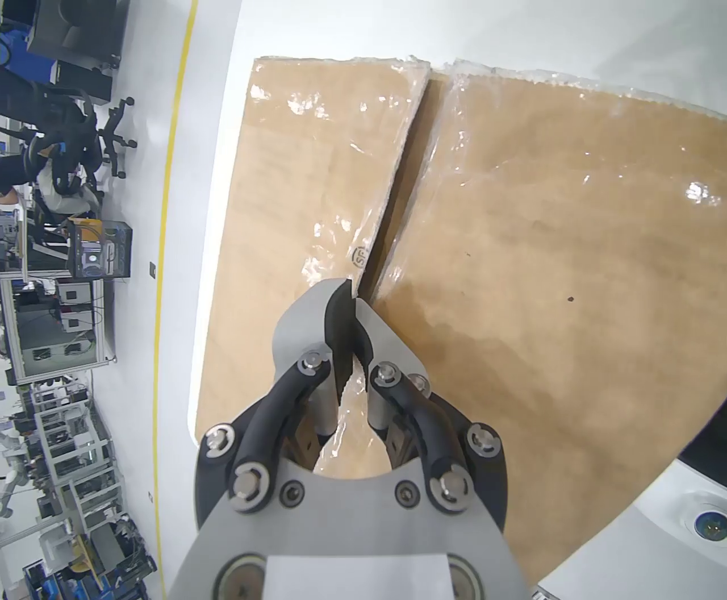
From the camera's point of view, how much farther is the spot at pixel (77,511) than the brown cardboard box at (540,240)?
A) 306.8 centimeters
B) 166.6 centimeters
A)
From the camera's point of view, how much farther is the spot at pixel (166,62) than the spot at pixel (335,451)?
A) 90.0 centimeters
B) 155.4 centimeters
B)
From the camera's point of view, how much farther is the spot at pixel (129,28) than the spot at pixel (193,98)?
A) 159.3 centimeters
B) 49.9 centimeters
C) 89.1 centimeters
B)
What is the direct line distance between the brown cardboard box at (540,240) and the spot at pixel (540,466)?
A) 15.3 centimeters
B) 8.1 centimeters
B)
please estimate depth for the spot at pixel (540,466)
A) 15.5 centimeters
B) 9.4 centimeters
C) 5.8 centimeters
D) 3.5 centimeters
B)
